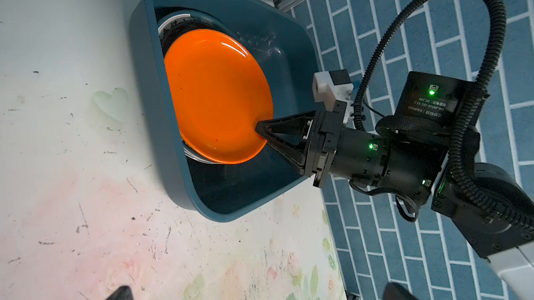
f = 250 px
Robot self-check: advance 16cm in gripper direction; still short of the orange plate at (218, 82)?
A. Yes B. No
A. Yes
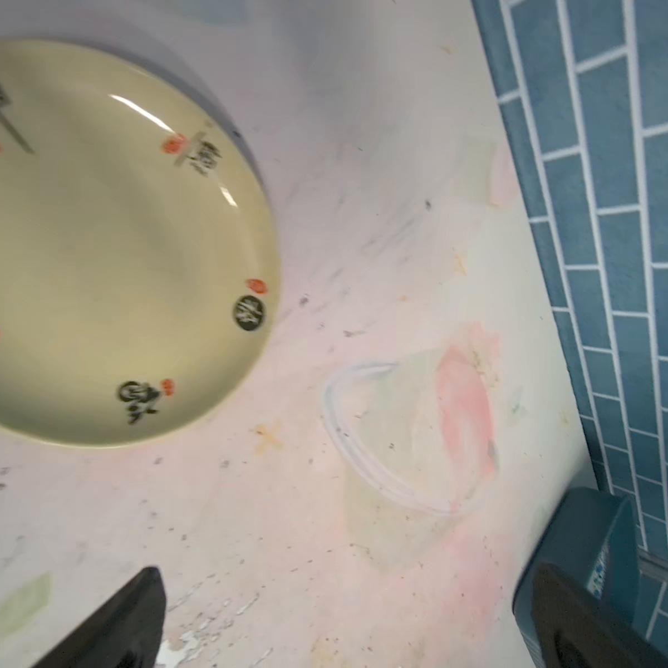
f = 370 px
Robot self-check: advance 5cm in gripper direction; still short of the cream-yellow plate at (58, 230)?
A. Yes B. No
A. Yes
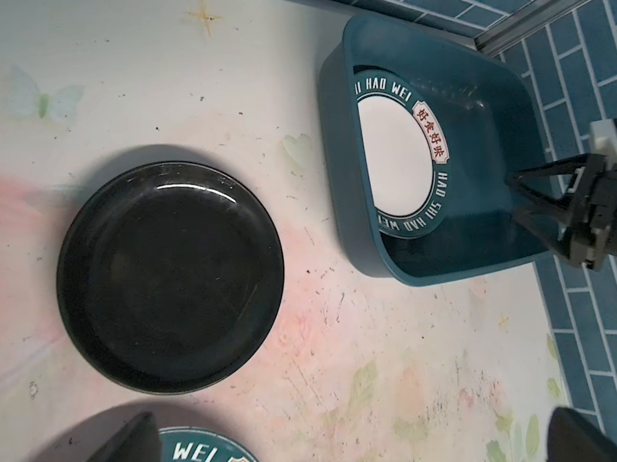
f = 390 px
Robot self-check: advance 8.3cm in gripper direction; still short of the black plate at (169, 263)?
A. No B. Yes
B. Yes
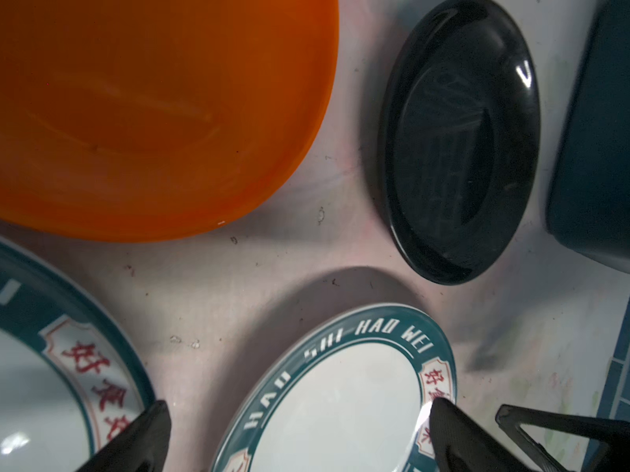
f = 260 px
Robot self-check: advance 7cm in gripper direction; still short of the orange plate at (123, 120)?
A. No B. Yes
A. No
